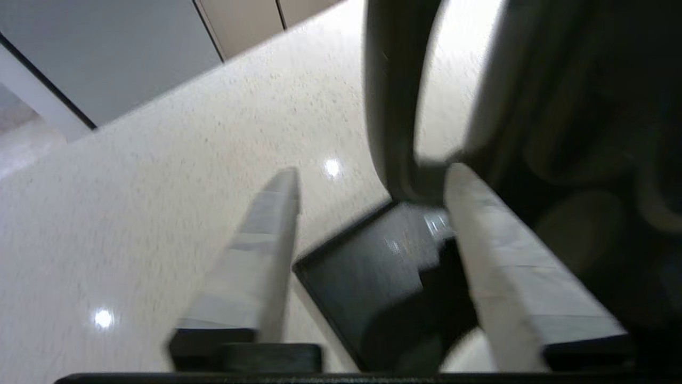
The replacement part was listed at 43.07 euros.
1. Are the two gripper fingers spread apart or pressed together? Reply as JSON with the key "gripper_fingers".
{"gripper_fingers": "spread apart"}
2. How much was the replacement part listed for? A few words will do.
43.07 euros
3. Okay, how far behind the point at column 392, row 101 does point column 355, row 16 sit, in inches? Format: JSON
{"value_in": 15.1}
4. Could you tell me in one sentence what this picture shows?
A two-fingered gripper hovers over a pale speckled countertop, near a dark object with a curved, handle-like part and a flat black surface beneath it.
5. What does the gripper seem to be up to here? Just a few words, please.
Reaching toward a dark, handle-like part
